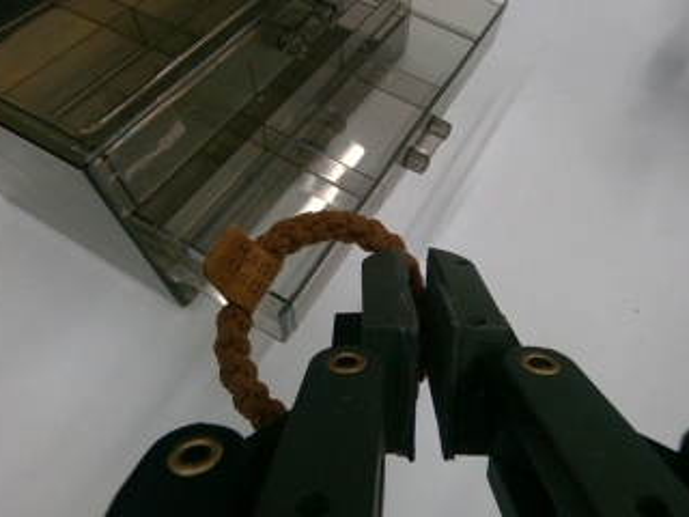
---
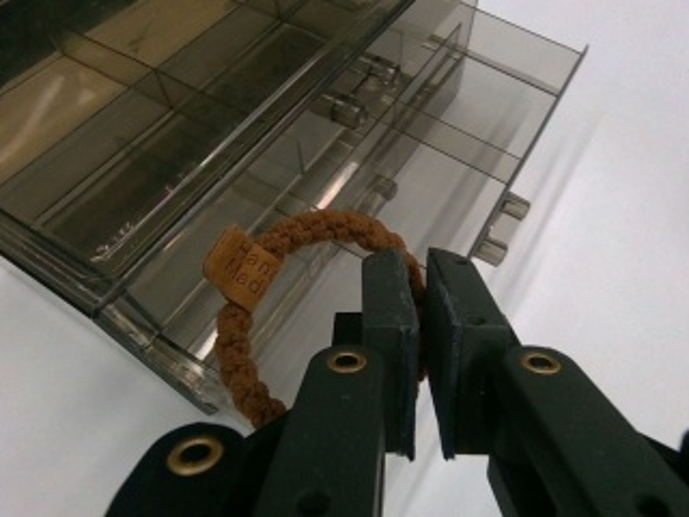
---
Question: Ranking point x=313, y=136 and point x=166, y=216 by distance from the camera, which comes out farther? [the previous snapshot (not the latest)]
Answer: point x=313, y=136

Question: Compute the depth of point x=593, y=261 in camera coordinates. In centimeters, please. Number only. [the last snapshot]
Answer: 23.4

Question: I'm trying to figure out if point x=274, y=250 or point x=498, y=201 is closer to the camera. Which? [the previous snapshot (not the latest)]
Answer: point x=274, y=250

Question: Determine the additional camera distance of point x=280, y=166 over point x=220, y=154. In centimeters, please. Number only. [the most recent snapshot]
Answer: 2.0

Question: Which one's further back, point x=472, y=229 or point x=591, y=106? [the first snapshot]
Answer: point x=591, y=106

